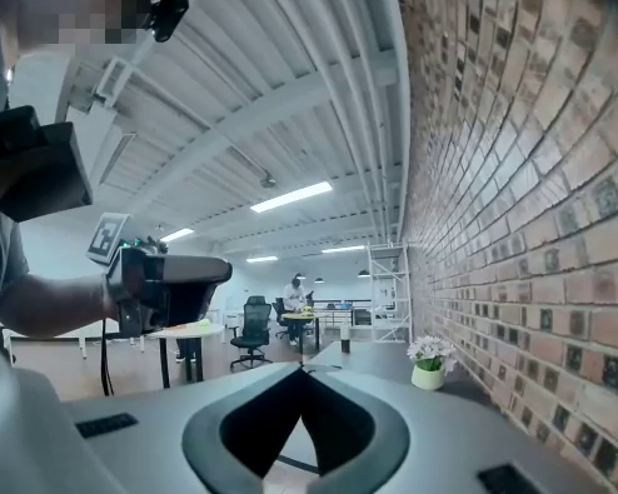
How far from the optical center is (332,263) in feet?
16.670

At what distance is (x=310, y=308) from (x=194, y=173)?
3.313m

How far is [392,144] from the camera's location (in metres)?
2.322

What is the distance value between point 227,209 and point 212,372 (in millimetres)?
3264

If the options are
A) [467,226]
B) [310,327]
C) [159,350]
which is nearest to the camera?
[467,226]

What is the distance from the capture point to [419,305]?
6.619 ft

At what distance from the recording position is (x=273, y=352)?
331.8cm

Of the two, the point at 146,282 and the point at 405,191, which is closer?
the point at 146,282

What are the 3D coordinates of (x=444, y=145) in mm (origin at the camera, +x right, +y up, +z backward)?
(646, 498, -747)

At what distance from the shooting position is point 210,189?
317.0 centimetres

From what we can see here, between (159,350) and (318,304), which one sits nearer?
(159,350)

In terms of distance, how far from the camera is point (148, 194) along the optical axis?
2470mm

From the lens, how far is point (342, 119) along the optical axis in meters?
1.496

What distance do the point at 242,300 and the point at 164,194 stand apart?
3.445 metres

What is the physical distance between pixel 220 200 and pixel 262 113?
249.1cm

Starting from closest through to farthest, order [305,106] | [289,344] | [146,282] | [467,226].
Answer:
[146,282], [467,226], [305,106], [289,344]

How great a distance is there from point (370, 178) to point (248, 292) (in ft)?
14.067

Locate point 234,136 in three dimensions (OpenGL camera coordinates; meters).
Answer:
(-0.755, 1.160, -1.750)

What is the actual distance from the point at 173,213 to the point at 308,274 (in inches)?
148.31

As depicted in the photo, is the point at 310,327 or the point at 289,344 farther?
the point at 310,327

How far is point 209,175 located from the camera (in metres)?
2.778

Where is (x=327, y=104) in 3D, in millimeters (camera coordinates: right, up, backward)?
(200, 1514, -1763)

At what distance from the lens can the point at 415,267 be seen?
2.201 meters
